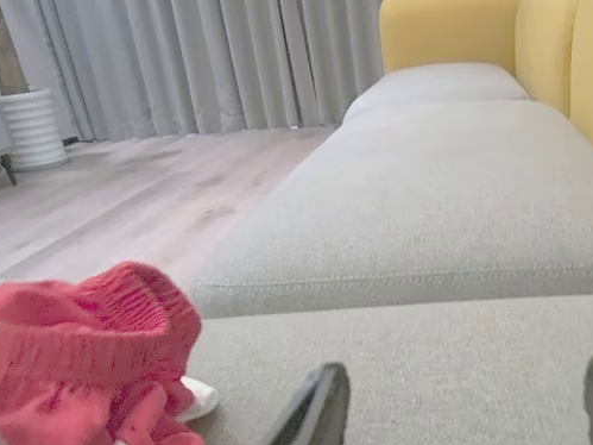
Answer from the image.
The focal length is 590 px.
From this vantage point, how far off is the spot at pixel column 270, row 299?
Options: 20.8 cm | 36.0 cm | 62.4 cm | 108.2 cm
62.4 cm
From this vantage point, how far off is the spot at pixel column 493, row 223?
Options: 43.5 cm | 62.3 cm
62.3 cm
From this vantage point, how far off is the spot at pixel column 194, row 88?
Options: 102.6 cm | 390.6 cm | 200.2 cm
390.6 cm
